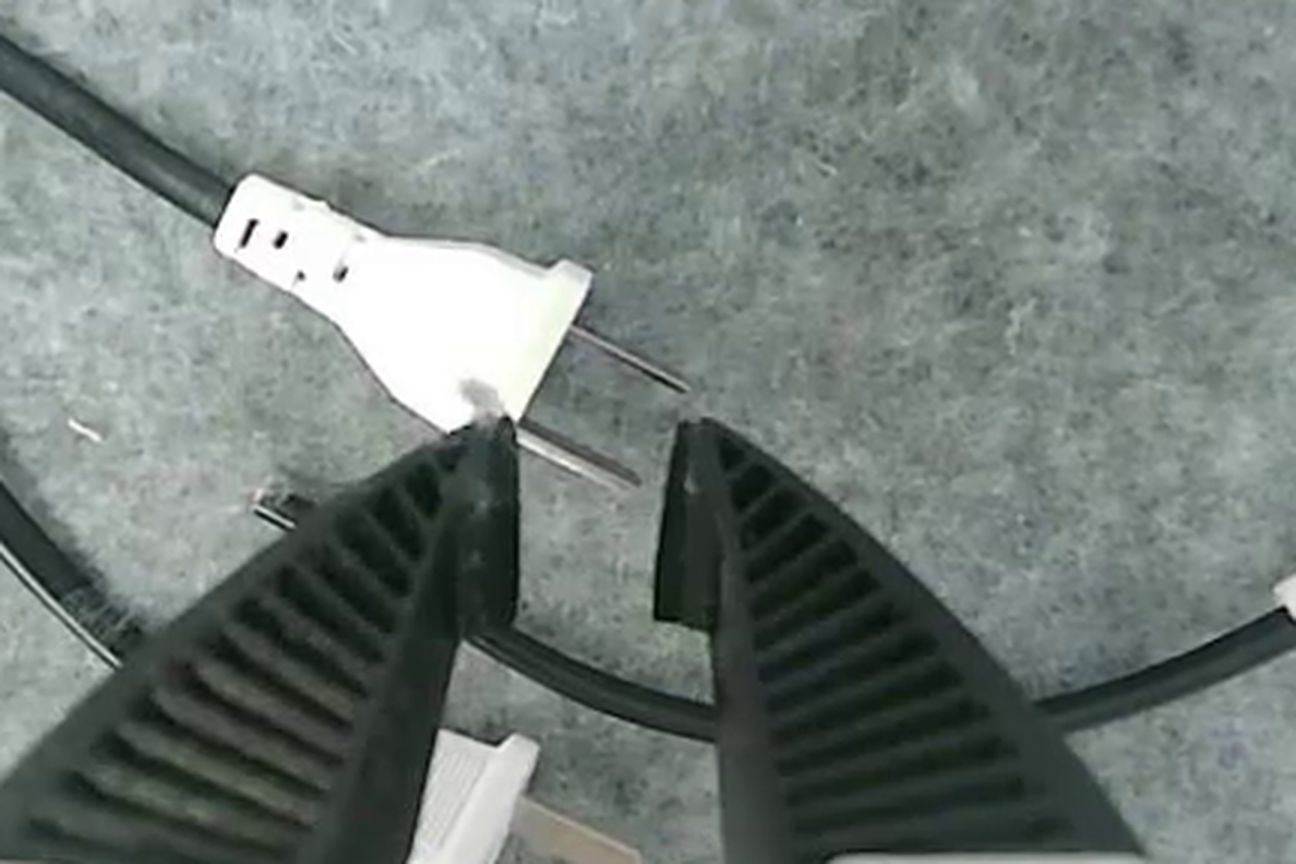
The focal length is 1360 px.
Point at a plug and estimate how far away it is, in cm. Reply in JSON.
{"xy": [457, 325], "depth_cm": 14.5}
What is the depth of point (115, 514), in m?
0.16
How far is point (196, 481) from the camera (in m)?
0.16
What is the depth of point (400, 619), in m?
0.10
